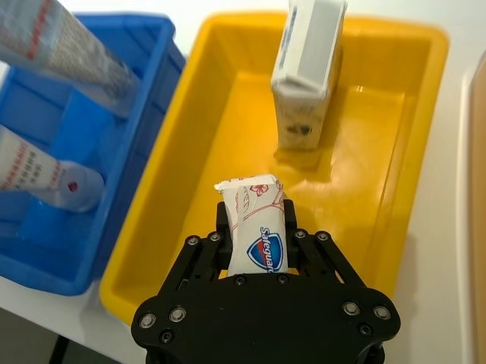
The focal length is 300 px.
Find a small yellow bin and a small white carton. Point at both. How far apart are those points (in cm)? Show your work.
Small yellow bin: pixel (155, 219), depth: about 23.6 cm
Small white carton: pixel (297, 95), depth: about 16.6 cm
Gap across the image: about 12.7 cm
Depth gap = 23.6 - 16.6 = 7.0 cm
Total distance = sqrt(gap across the image^2 + depth gap^2) = sqrt(12.7^2 + 7.0^2) = 14.5 cm
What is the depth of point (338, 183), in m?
0.252
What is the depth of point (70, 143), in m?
0.364
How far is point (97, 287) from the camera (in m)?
0.300
